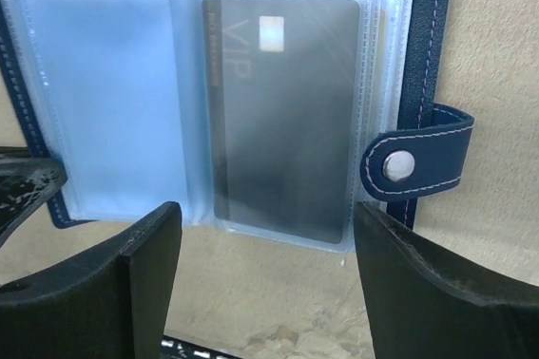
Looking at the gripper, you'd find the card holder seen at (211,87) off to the left in this shot.
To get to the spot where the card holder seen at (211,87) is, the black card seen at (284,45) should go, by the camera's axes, 2.6 cm left, 1.1 cm down and 1.4 cm forward.
